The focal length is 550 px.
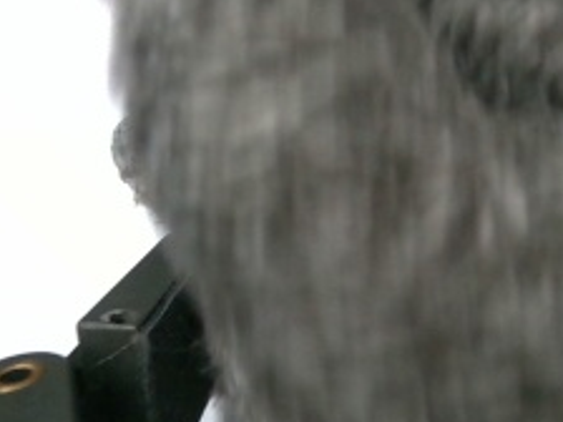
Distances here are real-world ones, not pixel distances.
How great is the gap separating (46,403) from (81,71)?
0.120 meters

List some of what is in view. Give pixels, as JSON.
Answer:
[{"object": "blurred sock", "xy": [488, 189]}]

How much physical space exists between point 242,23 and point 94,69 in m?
0.113

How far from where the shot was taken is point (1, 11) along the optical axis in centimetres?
17.5

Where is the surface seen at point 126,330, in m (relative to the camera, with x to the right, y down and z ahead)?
(-0.018, 0.014, 0.067)

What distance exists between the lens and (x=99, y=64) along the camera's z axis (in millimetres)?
158

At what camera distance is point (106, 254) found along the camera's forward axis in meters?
0.128

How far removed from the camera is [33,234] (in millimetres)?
135

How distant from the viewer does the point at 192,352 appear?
0.078 metres

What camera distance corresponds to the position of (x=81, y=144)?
146 millimetres

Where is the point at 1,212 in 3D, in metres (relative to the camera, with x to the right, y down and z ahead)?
(-0.065, 0.000, 0.140)

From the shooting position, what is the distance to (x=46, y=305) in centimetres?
12.5

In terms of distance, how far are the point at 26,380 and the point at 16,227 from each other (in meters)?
0.084

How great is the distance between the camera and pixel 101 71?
157 millimetres
